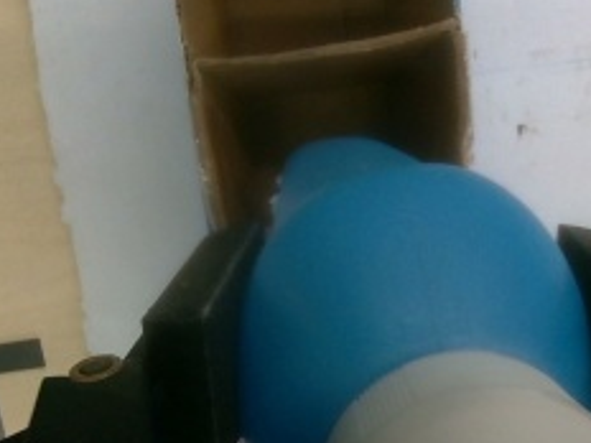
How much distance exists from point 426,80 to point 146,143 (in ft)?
0.668

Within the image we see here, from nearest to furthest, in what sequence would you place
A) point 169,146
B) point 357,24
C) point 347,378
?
point 347,378, point 357,24, point 169,146

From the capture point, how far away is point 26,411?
0.408 metres

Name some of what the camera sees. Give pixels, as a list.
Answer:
- blue box [327, 80]

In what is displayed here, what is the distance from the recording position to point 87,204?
0.383 m

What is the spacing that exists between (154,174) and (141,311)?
0.094 metres

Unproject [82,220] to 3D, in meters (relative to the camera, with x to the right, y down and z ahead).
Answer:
(-0.140, 0.000, 0.384)

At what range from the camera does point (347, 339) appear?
0.074 metres

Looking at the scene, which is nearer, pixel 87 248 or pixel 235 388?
pixel 235 388

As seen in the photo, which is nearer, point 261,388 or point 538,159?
point 261,388

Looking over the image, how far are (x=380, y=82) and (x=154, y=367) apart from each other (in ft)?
0.976

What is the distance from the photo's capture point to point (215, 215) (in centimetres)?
20.7

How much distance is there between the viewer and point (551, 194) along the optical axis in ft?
1.188

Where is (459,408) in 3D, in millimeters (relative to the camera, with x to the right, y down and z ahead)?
(18, 20, 58)

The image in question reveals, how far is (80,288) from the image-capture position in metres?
0.394

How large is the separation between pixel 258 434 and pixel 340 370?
1.8 cm

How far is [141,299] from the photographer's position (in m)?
0.387

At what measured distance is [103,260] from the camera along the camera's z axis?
0.386 m
